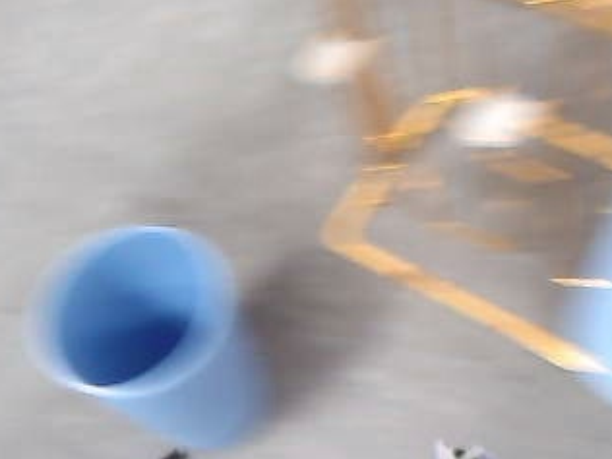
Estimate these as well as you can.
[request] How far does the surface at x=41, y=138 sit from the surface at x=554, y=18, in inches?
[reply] Approx. 13.5 in
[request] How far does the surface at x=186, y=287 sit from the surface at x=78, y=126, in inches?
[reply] Approx. 8.5 in
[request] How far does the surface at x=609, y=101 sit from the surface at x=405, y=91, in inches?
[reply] Approx. 4.8 in
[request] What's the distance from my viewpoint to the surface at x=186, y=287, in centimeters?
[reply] Approx. 42.7 cm
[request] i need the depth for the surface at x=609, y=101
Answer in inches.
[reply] Approx. 20.3 in
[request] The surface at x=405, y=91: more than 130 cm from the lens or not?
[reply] No
